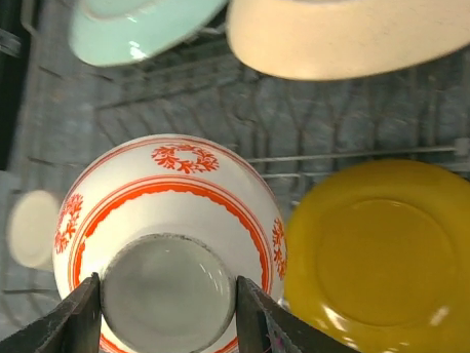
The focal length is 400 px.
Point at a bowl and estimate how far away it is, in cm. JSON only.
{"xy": [169, 216], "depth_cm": 14.8}
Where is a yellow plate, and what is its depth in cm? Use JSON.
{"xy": [397, 241], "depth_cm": 26.7}
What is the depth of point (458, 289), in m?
0.25
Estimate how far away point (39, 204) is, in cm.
30.8
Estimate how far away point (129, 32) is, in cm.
34.6
